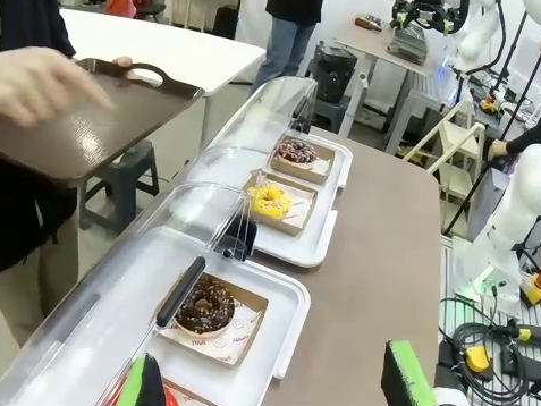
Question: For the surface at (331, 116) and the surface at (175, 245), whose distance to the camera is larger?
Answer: The surface at (331, 116)

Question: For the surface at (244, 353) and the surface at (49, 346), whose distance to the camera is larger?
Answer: The surface at (244, 353)

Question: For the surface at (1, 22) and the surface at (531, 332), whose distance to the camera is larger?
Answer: The surface at (531, 332)

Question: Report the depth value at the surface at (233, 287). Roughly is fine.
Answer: 620 millimetres

